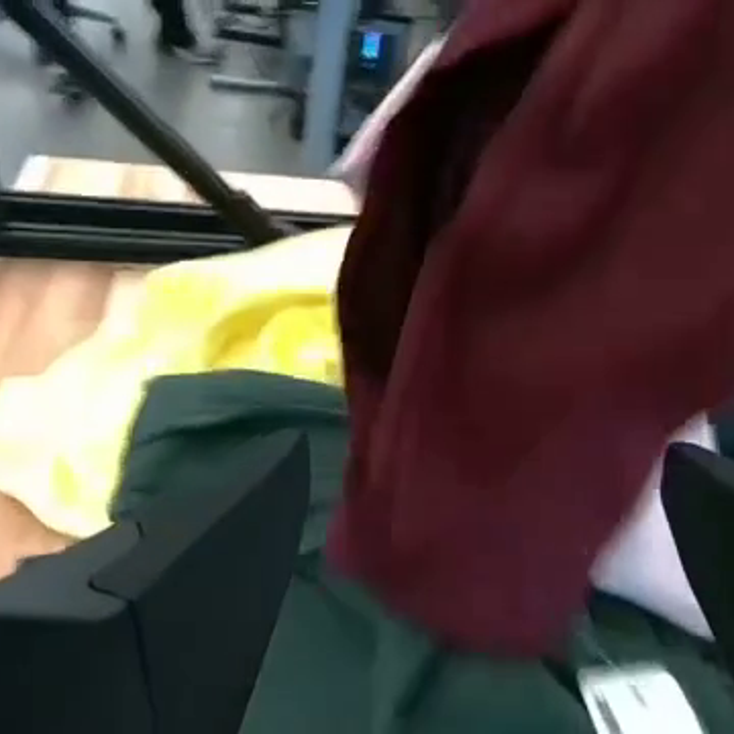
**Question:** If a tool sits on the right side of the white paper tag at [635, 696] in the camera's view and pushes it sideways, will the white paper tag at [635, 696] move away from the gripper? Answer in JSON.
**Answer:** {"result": "no"}

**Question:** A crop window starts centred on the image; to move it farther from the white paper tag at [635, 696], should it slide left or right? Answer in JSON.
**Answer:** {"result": "left"}

